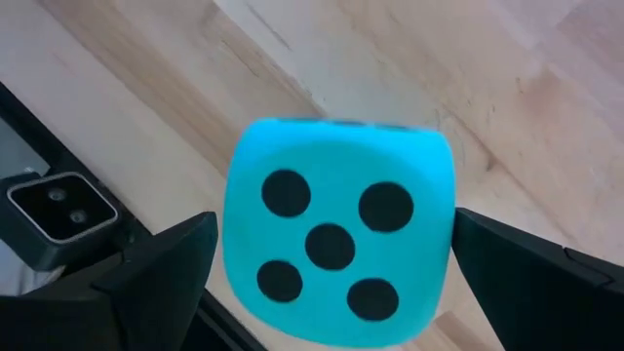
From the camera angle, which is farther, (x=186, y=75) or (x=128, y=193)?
(x=128, y=193)

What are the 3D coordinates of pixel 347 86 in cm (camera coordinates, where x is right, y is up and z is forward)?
(2.0, 4.8, 17.5)

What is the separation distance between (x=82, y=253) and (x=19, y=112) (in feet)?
0.392

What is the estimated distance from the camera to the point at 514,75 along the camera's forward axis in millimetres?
157

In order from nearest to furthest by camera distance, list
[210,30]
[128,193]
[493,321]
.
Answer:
1. [493,321]
2. [210,30]
3. [128,193]

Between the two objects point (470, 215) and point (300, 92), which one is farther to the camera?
point (300, 92)

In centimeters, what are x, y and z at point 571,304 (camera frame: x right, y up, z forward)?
(5.2, -2.6, 6.4)

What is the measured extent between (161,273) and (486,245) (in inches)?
3.33

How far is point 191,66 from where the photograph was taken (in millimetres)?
191

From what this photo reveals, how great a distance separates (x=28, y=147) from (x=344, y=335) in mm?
255

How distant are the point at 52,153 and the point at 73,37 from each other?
0.082 m

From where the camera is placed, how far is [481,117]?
16.4 centimetres

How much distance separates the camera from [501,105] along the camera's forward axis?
16.1 cm

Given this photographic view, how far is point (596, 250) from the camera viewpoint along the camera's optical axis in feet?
0.537

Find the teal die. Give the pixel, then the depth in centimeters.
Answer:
(336,229), 10.6 centimeters

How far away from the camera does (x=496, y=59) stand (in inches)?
6.20

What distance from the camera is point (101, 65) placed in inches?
8.02

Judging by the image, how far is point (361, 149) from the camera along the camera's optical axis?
0.102 m
